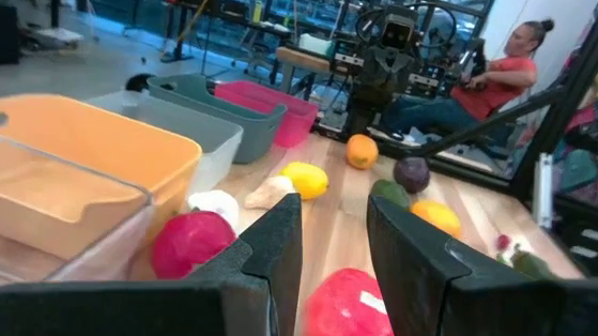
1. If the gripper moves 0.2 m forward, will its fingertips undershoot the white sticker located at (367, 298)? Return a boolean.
False
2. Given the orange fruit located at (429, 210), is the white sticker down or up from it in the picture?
Down
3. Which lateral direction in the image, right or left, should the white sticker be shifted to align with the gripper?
Left
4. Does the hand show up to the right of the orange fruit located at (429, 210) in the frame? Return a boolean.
False
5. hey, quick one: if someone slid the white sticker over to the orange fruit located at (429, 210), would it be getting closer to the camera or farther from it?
Farther
